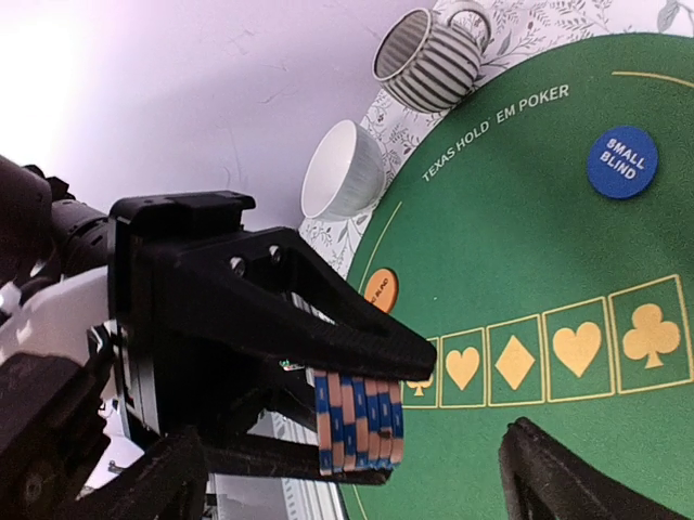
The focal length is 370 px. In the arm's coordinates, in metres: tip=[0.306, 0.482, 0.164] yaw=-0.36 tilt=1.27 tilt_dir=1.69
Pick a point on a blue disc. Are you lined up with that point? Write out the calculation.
Blue disc: pixel (622, 159)
Spot straight below the gripper: (353, 447)
Offset right in the picture ≈ 0.083 m
Offset up in the picture ≈ 0.134 m
Picture right, in the arm's axes = (cos(yaw), sin(yaw)) = (cos(-0.36), sin(-0.36)) = (0.936, -0.352)
Picture up, in the arm's axes = (-sin(yaw), cos(yaw)) = (0.352, 0.936)
Move = offset right * picture right + offset up * picture up = 0.083 * (0.936, -0.352) + 0.134 * (0.352, 0.936) = (0.125, 0.096) m
Target = tip + move = (0.306, 0.482) + (0.125, 0.096) = (0.431, 0.578) m
Length of the move = sqrt(0.125^2 + 0.096^2) = 0.158 m
Lined up (within 0.02 m)? 0.158 >= 0.02, so no
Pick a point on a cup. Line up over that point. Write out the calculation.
Cup: pixel (427, 59)
Spot straight below the gripper: (353, 447)
Offset right in the picture ≈ 0.009 m
Offset up in the picture ≈ 0.286 m
Picture right, in the arm's axes = (cos(yaw), sin(yaw)) = (cos(-0.36), sin(-0.36)) = (0.936, -0.352)
Picture up, in the arm's axes = (-sin(yaw), cos(yaw)) = (0.352, 0.936)
Move = offset right * picture right + offset up * picture up = 0.009 * (0.936, -0.352) + 0.286 * (0.352, 0.936) = (0.109, 0.265) m
Target = tip + move = (0.306, 0.482) + (0.109, 0.265) = (0.415, 0.747) m
Length of the move = sqrt(0.109^2 + 0.265^2) = 0.287 m
Lined up already (within 0.02 m)? 0.287 >= 0.02, so no
